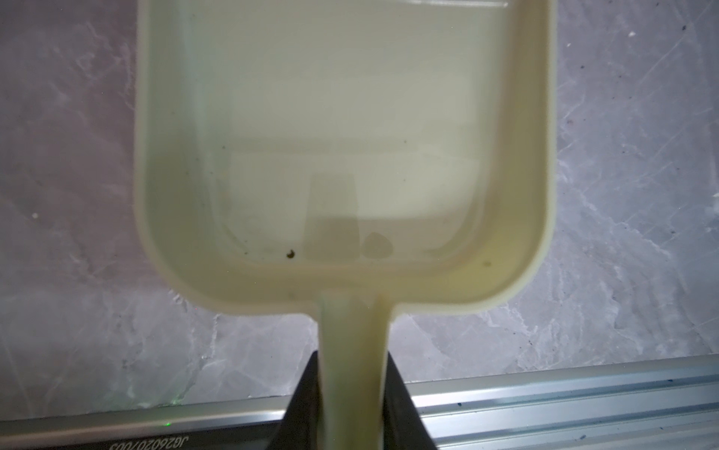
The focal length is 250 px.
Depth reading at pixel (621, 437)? ~0.216 m
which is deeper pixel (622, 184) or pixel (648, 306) Pixel (648, 306)
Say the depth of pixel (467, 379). ~0.179 m
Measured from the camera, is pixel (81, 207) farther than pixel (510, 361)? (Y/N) N
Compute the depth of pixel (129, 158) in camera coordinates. ~0.119 m
